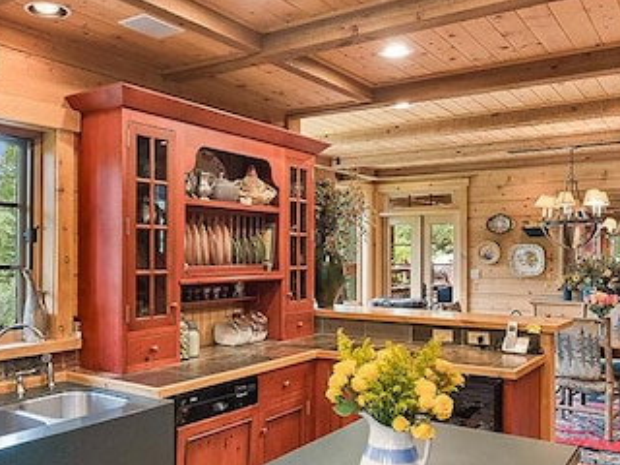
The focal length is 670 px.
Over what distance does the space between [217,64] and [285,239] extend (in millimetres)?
1185

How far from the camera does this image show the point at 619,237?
7.95m

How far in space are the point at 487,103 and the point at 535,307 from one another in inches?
125

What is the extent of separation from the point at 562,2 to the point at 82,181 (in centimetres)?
225

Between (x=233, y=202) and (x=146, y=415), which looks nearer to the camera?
(x=146, y=415)

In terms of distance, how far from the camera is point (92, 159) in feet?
10.1

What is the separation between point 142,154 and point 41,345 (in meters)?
1.01

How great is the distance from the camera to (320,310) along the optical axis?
15.2 ft

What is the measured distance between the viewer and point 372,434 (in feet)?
5.44

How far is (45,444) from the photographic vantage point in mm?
2111

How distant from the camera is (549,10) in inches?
123

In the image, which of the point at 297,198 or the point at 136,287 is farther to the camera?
the point at 297,198

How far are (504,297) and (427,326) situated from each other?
4593mm

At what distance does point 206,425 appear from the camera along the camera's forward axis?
3031 mm

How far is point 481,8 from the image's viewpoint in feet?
9.15

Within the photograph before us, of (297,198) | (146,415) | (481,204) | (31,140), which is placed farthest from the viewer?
(481,204)

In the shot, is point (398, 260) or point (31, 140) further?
point (398, 260)

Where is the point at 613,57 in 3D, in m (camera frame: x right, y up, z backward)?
(1.53, 0.90, -3.73)

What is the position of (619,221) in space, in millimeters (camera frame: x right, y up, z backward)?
(3265, 107, -7803)

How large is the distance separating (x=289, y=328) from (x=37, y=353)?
1800mm

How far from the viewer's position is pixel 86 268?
3088mm

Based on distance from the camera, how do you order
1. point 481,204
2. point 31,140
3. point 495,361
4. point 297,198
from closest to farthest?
point 31,140 < point 495,361 < point 297,198 < point 481,204

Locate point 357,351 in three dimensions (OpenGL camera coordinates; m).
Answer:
(0.11, -0.30, -1.71)
